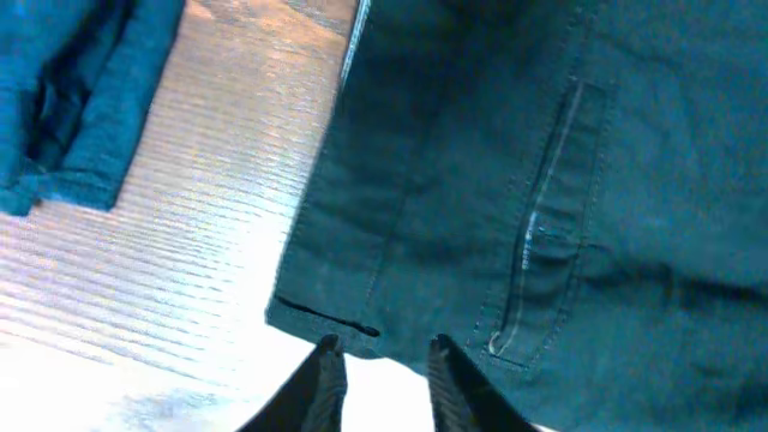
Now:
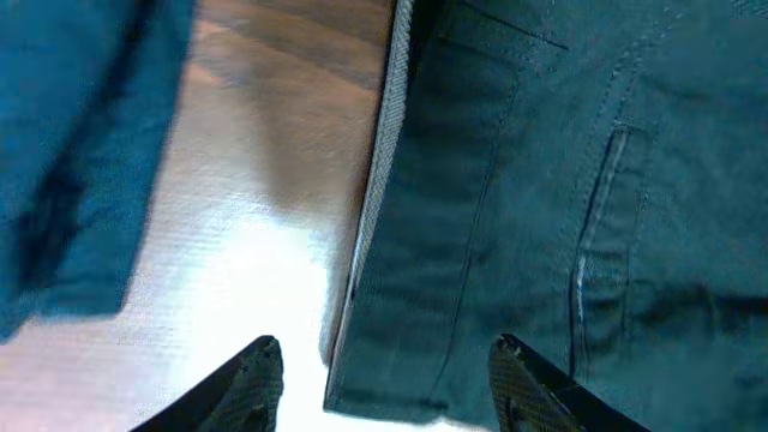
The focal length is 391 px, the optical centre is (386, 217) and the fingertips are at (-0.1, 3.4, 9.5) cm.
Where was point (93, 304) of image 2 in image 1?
[91, 193]
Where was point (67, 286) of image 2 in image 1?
[72, 173]
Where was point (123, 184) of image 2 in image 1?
[126, 93]
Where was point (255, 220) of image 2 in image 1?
[232, 141]
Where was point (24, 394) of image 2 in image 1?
[33, 266]
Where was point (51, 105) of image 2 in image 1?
[62, 5]
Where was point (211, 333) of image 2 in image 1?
[188, 238]
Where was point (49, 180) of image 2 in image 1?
[58, 69]
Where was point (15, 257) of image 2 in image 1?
[21, 125]
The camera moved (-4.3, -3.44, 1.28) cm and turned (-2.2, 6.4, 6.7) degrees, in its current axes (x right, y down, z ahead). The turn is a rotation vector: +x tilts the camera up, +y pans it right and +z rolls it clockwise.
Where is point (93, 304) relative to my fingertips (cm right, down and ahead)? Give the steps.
Same point in image 1: (91, 193)
Lens distortion: small
Without the rotation = (91, 193) rotated by (2.2, -6.4, -6.7) degrees = (14, 216)
Parallax in y = 216 − 304 = -88 px
Pixels from centre = 216 − 217 = -1 px
Depth = (focal length × move down − pixels from centre × move ahead) ÷ parallax = (391 × (-3.44) − (-1) × 1.28) ÷ (-88) = (-1345.04 − (-1.28)) ÷ (-88) = -1343.76 ÷ (-88) = 15.3 cm
Right of the camera ≈ -11.7 cm
Down from the camera ≈ 3.5 cm
Offset = (right, down, depth) − fingertips = (-11.7, 3.5, 15.3) − (-0.1, 3.4, 9.5) = (-11.6, 0.1, 5.8) cm
Between the fingers? no
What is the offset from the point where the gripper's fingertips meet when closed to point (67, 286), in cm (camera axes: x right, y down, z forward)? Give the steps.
Same point in image 1: (72, 173)
Lens distortion: small
Without the rotation = (72, 173) rotated by (2.2, -6.4, -6.7) degrees = (-13, 196)
Parallax in y = 196 − 286 = -90 px
Pixels from centre = 196 − 217 = -21 px
Depth = (focal length × move down − pixels from centre × move ahead) ÷ parallax = (391 × (-3.44) − (-21) × 1.28) ÷ (-90) = (-1345.04 − (-26.88)) ÷ (-90) = -1318.16 ÷ (-90) = 14.6 cm
Right of the camera ≈ -12.1 cm
Down from the camera ≈ 2.6 cm
Offset = (right, down, depth) − fingertips = (-12.1, 2.6, 14.6) − (-0.1, 3.4, 9.5) = (-12.0, -0.8, 5.1) cm
Between the fingers? no
